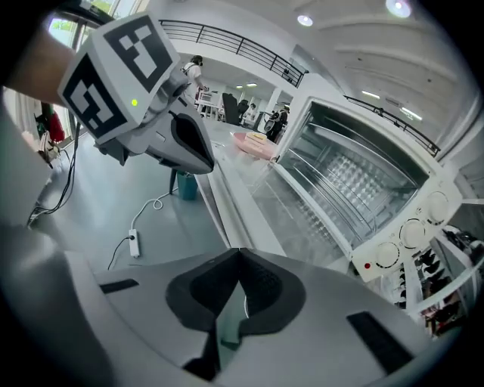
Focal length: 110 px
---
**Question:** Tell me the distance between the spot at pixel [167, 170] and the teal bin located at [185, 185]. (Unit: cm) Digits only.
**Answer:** 58.1

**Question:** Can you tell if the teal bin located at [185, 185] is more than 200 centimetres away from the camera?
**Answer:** No

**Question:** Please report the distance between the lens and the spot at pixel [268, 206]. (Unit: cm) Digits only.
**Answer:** 24.2

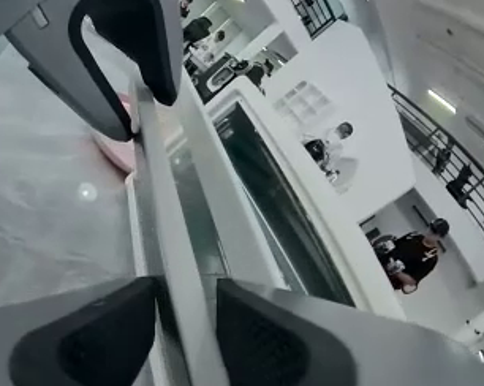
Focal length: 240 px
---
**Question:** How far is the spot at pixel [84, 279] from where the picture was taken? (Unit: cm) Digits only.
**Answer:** 24.2

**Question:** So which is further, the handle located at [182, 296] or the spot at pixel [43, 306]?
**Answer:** handle located at [182, 296]

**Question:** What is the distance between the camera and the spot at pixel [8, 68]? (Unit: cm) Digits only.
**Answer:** 25.6

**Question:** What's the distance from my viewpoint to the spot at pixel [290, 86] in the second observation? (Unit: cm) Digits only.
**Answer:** 470.9

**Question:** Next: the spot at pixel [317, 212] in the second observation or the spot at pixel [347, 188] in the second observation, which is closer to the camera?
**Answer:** spot at pixel [317, 212] in the second observation

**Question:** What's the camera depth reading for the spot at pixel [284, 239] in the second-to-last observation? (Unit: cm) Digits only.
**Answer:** 19.3

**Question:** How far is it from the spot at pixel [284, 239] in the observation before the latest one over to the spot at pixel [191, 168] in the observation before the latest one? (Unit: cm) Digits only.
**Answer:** 19.3

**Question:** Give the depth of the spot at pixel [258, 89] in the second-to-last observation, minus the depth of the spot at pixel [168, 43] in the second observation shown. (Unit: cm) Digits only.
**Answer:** 411.2

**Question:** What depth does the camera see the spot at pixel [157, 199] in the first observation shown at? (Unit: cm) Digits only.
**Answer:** 92.5

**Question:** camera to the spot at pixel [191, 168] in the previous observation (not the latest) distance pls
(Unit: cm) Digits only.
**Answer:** 13.7

